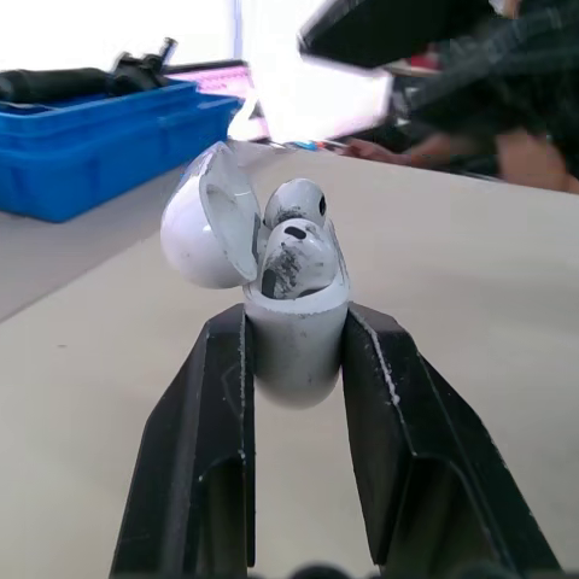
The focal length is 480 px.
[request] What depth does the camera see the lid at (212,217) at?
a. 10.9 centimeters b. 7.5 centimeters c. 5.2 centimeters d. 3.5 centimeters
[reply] b. 7.5 centimeters
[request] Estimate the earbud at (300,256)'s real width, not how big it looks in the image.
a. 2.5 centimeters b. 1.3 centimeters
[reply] b. 1.3 centimeters
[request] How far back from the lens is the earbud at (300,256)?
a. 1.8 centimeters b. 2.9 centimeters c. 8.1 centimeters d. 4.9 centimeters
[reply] c. 8.1 centimeters
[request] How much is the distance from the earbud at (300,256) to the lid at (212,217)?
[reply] 1.7 centimeters
